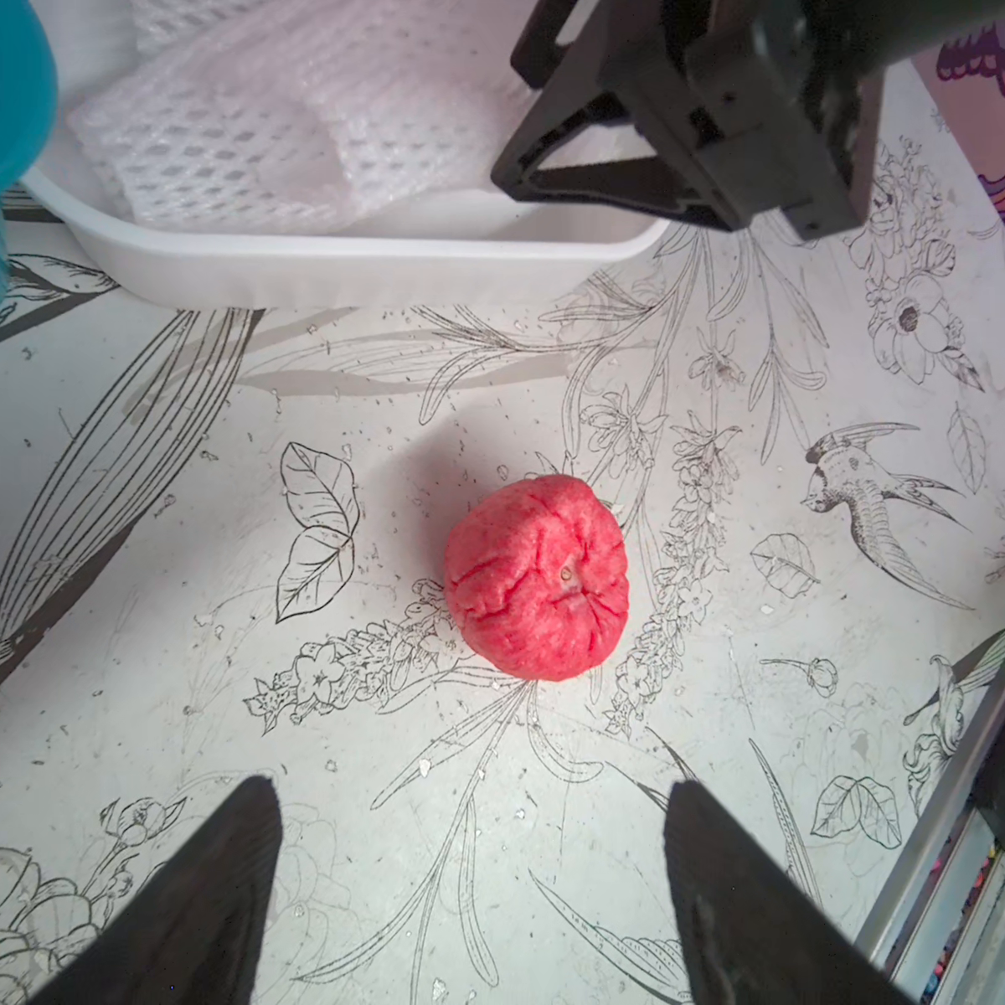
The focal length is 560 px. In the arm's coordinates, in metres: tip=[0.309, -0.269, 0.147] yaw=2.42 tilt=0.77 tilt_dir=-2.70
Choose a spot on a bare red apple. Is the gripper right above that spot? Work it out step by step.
Bare red apple: at (535, 575)
Spot straight below the gripper: (352, 711)
Offset right in the image ≈ 0.047 m
Offset up in the image ≈ 0.044 m
Image right, in the arm's axes = (cos(yaw), sin(yaw)) = (cos(2.42), sin(2.42)) = (-0.751, 0.661)
Image up, in the arm's axes = (-sin(yaw), cos(yaw)) = (-0.661, -0.751)
Move = offset right · image right + offset up · image up = 0.047 · (-0.751, 0.661) + 0.044 · (-0.661, -0.751) = (-0.064, -0.002) m
Target = tip + move = (0.309, -0.269) + (-0.064, -0.002) = (0.245, -0.271) m
Distance to move = √((-0.064)² + (-0.002)²) = 0.064 m
Lined up (within 0.02 m)? 0.064 ≥ 0.02, so no
